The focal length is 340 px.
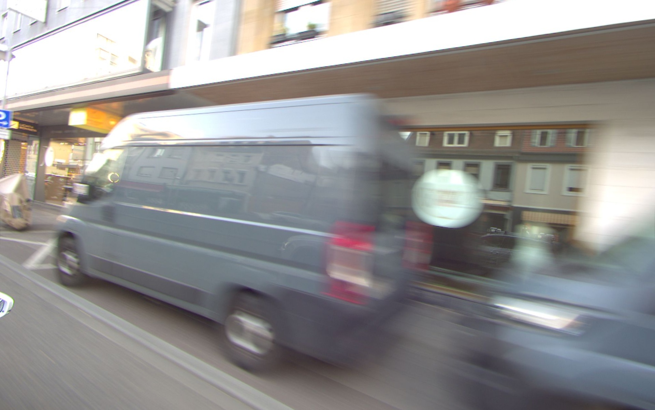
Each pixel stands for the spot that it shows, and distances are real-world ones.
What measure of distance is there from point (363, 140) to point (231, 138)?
136 cm

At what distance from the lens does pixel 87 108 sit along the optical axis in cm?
1010

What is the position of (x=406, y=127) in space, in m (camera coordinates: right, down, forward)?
(0.78, -0.83, 3.38)

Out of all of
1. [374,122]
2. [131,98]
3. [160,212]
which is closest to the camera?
[374,122]

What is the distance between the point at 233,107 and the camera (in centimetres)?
335

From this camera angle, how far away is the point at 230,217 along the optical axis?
311 centimetres

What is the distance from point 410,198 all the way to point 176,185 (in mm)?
2547

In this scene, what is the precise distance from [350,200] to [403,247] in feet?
4.70

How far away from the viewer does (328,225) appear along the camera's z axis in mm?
2593

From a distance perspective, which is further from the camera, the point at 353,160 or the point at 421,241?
the point at 421,241

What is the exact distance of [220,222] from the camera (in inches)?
125

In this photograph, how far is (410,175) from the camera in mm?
3805

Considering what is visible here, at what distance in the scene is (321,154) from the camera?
2.70 m

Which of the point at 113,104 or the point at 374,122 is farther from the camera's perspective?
the point at 113,104

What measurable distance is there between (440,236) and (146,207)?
12092mm

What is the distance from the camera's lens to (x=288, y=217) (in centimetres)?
276

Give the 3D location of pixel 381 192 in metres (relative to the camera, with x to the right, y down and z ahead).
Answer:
(0.46, -0.19, 2.94)

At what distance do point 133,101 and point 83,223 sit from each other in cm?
554

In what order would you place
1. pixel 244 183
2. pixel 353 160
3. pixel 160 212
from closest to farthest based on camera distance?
pixel 353 160, pixel 244 183, pixel 160 212

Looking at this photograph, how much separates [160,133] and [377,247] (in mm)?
2729

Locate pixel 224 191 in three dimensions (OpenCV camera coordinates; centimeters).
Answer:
(-99, -21, 318)

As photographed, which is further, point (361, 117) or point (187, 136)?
point (187, 136)

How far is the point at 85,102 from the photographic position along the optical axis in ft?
31.0
